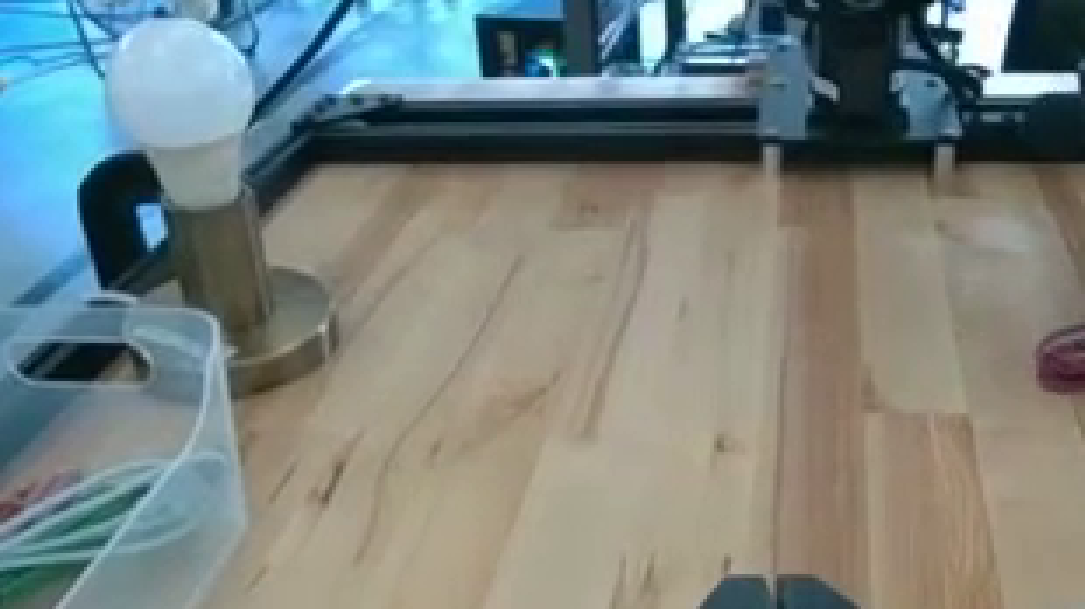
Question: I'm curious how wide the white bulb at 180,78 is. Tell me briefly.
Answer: Probably around 2.1 inches.

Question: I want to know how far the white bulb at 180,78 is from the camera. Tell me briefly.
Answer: Somewhere near 18.2 inches.

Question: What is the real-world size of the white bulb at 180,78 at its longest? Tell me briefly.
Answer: Approximately 3.1 inches.

